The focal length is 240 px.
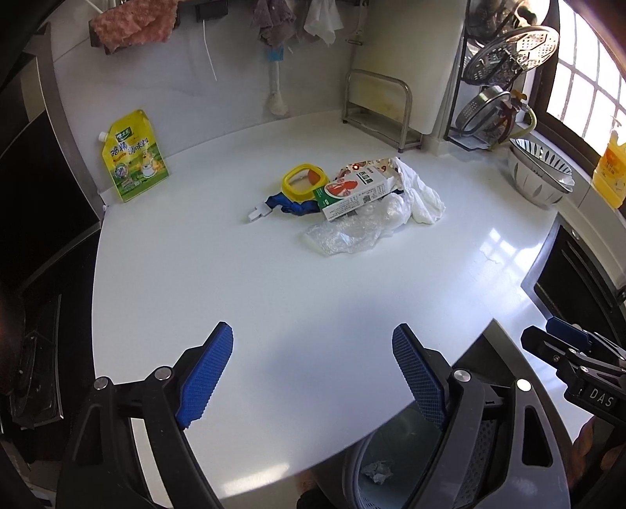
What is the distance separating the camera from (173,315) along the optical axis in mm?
245

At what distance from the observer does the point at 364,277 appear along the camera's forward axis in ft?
0.912

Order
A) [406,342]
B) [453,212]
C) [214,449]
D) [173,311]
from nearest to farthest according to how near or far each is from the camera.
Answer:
[406,342] < [214,449] < [173,311] < [453,212]

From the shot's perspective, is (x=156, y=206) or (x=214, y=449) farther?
(x=156, y=206)

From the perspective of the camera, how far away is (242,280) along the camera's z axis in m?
0.276

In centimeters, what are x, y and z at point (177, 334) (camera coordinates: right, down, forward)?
(-15.3, 8.2, 23.0)

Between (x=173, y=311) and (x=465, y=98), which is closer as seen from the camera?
(x=173, y=311)

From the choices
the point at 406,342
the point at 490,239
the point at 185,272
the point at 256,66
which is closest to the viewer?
the point at 406,342

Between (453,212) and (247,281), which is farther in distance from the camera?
(453,212)

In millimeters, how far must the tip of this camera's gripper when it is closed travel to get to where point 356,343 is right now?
118

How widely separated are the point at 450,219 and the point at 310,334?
0.290 metres

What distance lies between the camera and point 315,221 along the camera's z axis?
33.7 centimetres

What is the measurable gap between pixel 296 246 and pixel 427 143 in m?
0.438

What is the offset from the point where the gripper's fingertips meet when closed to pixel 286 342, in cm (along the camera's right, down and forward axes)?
(-2.7, 4.6, 10.0)

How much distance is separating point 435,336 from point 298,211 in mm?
241

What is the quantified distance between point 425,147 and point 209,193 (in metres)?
0.499

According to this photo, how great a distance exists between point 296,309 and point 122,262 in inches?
11.60

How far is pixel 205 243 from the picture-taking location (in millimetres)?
314

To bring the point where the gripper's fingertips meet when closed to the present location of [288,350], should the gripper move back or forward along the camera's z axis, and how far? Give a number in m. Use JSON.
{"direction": "forward", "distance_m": 0.095}

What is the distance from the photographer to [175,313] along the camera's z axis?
247mm

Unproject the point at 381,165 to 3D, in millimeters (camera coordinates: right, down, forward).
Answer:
(112, -160, 362)

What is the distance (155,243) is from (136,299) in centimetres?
10.1

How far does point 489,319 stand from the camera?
0.774 feet

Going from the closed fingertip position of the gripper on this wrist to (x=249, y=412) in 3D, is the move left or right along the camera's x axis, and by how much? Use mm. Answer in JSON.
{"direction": "left", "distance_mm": 58}

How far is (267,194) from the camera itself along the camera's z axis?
0.380 metres

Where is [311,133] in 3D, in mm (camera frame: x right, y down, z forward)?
(-5, -321, 539)

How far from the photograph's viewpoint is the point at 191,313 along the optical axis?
248 millimetres
